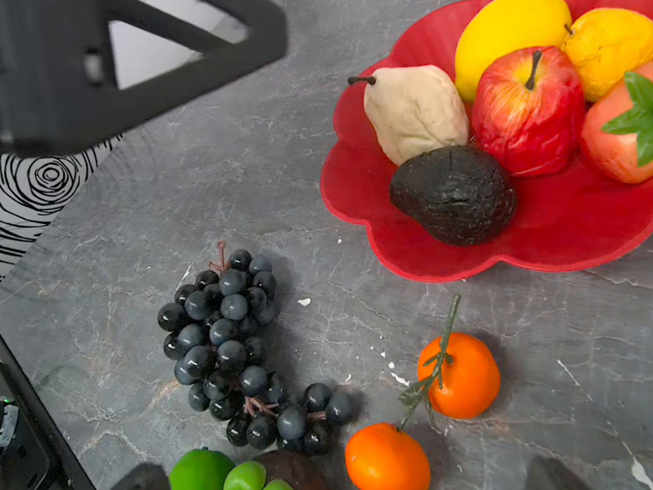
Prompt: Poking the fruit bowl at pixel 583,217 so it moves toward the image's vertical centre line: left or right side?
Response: right

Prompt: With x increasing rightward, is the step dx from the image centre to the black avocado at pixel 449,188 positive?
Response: yes

